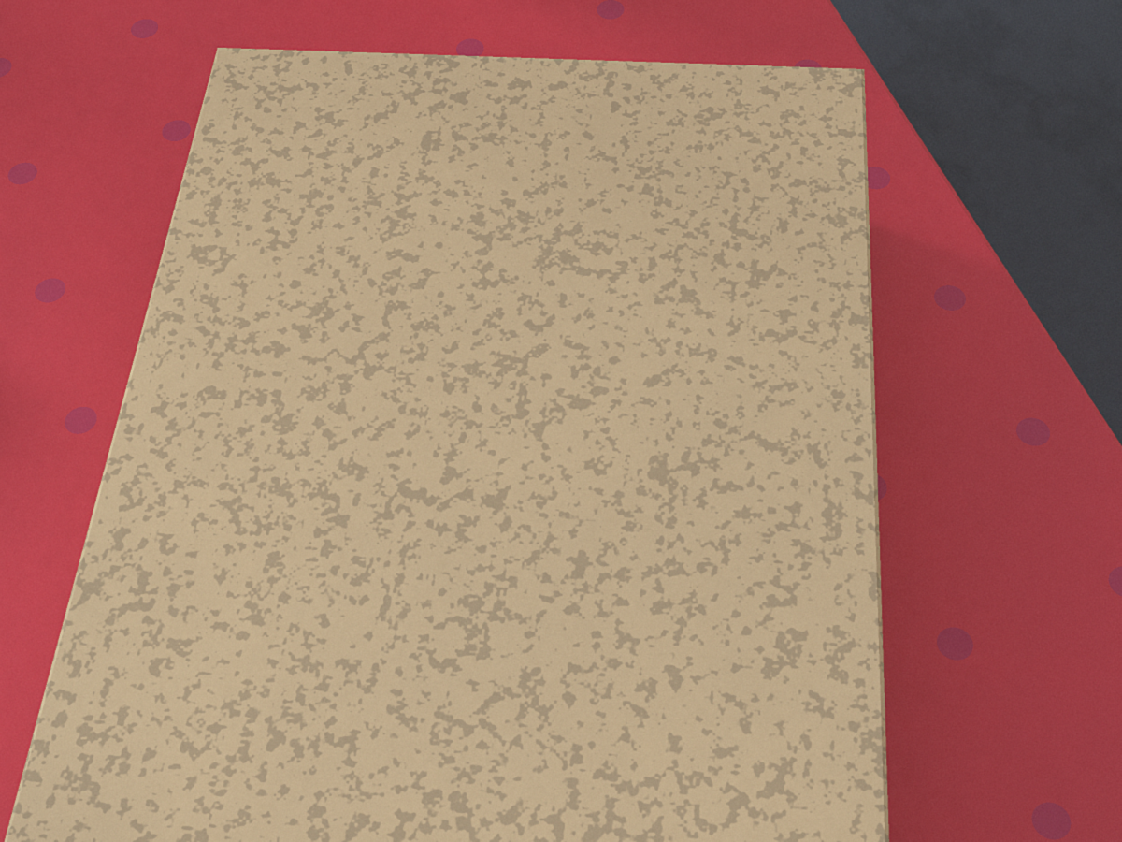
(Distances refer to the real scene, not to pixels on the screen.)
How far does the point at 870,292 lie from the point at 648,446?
58mm

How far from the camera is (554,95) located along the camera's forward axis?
35.8 cm

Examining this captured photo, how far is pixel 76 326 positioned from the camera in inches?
15.36

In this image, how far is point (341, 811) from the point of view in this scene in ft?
0.889

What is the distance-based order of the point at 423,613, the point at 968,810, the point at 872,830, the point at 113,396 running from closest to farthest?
the point at 872,830 < the point at 423,613 < the point at 968,810 < the point at 113,396

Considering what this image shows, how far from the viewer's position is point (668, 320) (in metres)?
0.324

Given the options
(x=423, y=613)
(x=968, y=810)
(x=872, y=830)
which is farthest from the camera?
(x=968, y=810)

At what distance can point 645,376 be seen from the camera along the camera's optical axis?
0.317 metres

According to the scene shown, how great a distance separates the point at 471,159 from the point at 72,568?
0.125 m

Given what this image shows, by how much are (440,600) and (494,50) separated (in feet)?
0.643

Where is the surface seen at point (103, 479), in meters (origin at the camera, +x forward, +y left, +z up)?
(0.308, 0.087, -0.011)

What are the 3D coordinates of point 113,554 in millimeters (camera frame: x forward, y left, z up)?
(299, 83, -25)

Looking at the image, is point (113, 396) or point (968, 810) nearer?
point (968, 810)

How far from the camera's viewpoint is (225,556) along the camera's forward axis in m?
0.298

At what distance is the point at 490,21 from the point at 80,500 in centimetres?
17.4

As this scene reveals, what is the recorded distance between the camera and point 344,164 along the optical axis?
34.9 cm

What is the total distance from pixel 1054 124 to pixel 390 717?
106.3 cm

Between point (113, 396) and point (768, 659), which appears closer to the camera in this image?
point (768, 659)

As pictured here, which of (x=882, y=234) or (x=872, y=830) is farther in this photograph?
(x=882, y=234)

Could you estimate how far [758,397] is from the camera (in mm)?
313

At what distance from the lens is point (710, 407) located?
31.2 centimetres

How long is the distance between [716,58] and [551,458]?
16.8 cm

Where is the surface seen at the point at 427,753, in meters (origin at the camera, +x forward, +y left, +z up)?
(0.276, 0.023, -0.057)
